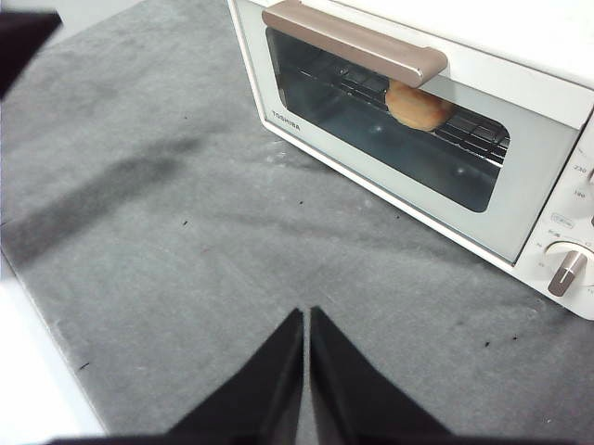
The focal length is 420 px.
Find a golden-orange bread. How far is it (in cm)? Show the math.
Position in the image: (415, 108)
Edges: (385, 97), (446, 120)
Apparent size = √((446 - 385)² + (120 - 97)²) = 65 px
Real size ≈ 5.3 cm
Depth = focal length × real size / apparent size = 420 × 5.3 / 65 = 34.2 cm
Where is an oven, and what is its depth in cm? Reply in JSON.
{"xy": [502, 158], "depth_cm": 27.0}
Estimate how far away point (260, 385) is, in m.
0.080
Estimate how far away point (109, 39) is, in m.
0.700
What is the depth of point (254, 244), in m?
0.413
